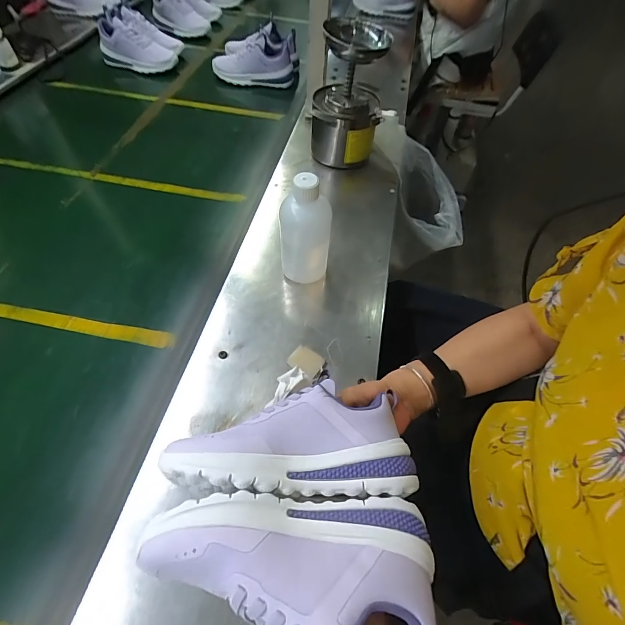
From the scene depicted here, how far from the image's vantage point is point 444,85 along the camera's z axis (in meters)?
1.686

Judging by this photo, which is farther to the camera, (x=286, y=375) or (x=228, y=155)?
(x=228, y=155)

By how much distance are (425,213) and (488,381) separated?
63.5 cm

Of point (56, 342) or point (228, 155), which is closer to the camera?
point (56, 342)

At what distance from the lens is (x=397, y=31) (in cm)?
171.4

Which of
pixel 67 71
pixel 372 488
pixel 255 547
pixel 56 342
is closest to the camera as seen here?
pixel 255 547

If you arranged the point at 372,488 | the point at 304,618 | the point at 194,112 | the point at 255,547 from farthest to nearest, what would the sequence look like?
the point at 194,112
the point at 372,488
the point at 255,547
the point at 304,618

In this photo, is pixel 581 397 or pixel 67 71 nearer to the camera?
pixel 581 397

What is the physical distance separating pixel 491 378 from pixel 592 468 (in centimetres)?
19.1

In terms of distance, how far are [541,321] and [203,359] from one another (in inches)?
17.01

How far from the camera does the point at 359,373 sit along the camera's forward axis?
49.4 cm

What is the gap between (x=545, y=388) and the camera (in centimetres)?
30.5

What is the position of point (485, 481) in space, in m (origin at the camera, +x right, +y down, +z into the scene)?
(0.192, 0.187, 0.378)

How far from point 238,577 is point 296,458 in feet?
0.302

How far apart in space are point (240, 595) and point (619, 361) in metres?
0.315

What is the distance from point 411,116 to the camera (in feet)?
5.682

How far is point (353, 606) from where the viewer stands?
22.7 cm

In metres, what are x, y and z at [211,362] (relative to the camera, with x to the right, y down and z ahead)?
(-0.144, 0.072, 0.490)

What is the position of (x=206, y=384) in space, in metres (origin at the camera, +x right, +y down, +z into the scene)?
(-0.147, 0.100, 0.473)

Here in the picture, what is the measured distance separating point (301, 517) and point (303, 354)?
23.7 cm

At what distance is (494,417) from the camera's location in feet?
1.298

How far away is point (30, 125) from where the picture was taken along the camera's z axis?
99.1 centimetres

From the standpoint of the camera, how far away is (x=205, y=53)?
3.728 ft
